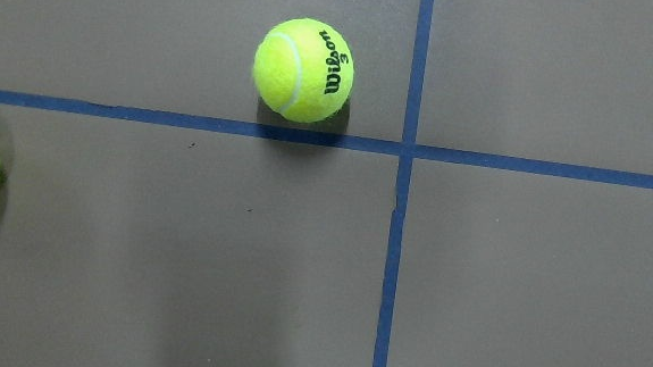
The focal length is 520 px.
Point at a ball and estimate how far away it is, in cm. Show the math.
Location: (302, 63)
Edges: (280, 23), (327, 117)
Size in pixels = √((327 − 280)² + (117 − 23)²) = 105 px
True size ≈ 6.6 cm
Distance = focal length × true size / size in pixels = 520 × 6.6 / 105 = 32.7 cm
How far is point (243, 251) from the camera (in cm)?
38.5
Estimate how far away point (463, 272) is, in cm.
38.4
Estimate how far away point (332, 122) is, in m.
0.390
